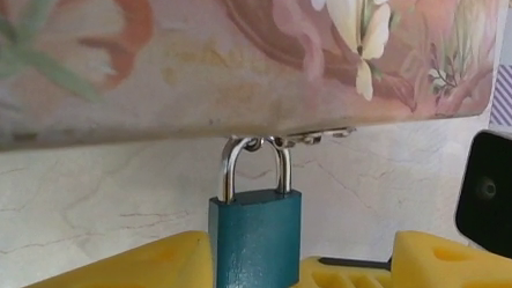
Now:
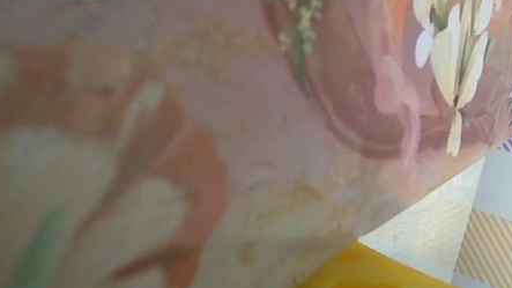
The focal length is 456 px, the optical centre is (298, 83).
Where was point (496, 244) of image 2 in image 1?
hidden
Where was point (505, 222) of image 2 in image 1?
out of view
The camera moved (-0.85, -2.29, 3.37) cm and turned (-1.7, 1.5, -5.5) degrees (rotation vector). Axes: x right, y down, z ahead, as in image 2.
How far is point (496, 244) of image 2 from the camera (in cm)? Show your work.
Match in image 1: hidden, so can't triangulate
Depth: about 59.1 cm
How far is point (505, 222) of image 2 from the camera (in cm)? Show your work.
Match in image 1: out of view, so can't triangulate
Depth: about 59.2 cm
